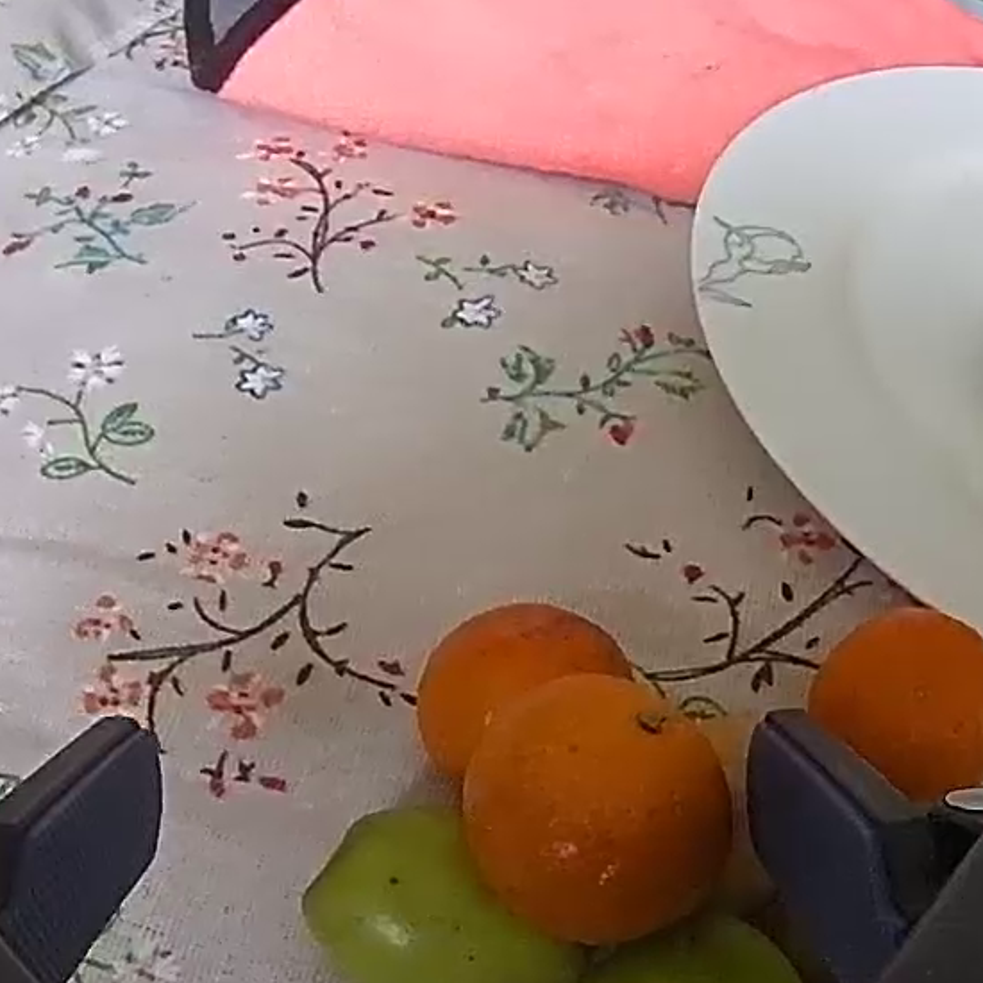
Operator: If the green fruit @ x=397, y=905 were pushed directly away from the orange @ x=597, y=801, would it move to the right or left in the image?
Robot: left
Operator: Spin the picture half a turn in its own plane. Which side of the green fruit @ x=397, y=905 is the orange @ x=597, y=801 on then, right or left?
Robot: left
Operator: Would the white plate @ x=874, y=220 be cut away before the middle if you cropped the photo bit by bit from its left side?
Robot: no
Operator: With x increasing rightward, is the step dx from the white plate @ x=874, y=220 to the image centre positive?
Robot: no
